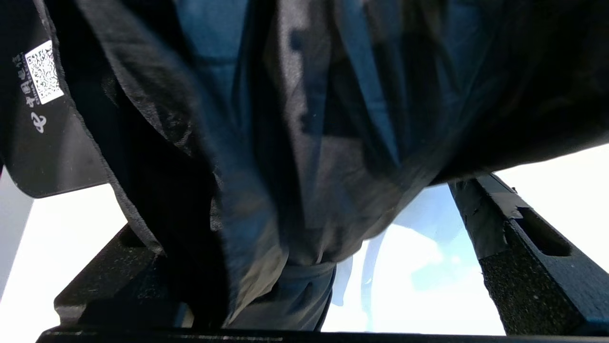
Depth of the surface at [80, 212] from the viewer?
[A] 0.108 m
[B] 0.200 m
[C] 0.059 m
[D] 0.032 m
B
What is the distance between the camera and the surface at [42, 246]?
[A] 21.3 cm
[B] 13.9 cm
A
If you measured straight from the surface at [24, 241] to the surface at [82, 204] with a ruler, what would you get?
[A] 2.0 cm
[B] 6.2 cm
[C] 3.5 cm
B
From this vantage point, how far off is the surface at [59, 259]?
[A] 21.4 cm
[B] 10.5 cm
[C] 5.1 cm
A
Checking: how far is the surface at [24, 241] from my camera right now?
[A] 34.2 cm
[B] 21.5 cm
B
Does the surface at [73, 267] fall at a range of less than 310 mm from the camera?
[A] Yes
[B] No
A
